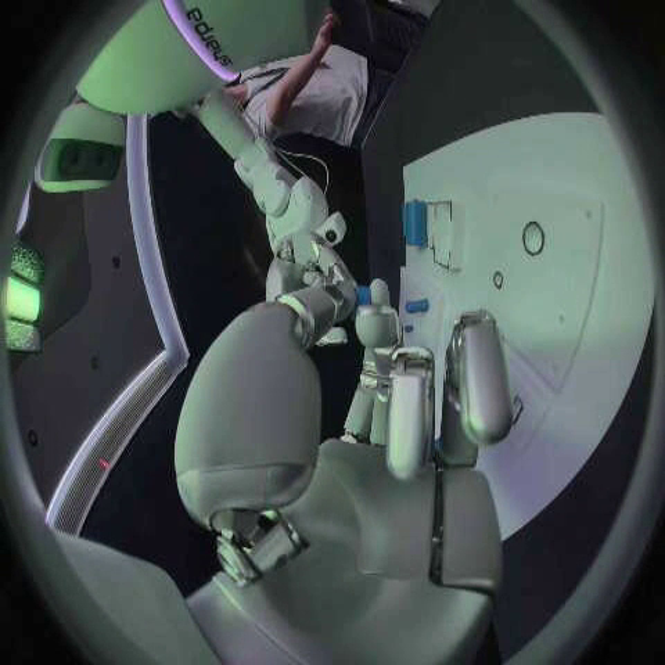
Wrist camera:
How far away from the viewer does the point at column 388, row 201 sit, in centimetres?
I'd say 38.3 centimetres.
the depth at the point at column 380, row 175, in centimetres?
41.0 centimetres.
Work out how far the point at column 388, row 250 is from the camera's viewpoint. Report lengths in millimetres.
It's roughly 429 millimetres from the lens.
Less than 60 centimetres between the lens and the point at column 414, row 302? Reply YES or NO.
YES
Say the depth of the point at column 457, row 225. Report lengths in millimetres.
The point at column 457, row 225 sits about 166 millimetres away.
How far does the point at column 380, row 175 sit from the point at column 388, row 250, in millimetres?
Looks like 168 millimetres.
